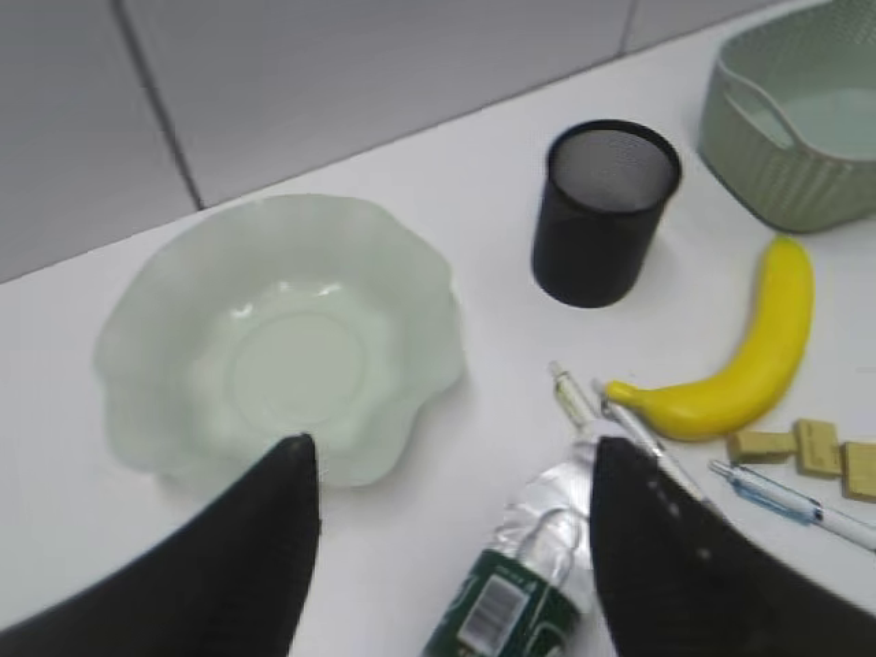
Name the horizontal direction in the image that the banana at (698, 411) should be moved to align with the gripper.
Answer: left
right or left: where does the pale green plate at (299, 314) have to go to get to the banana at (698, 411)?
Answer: right
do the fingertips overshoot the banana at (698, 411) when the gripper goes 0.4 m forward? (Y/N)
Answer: Y
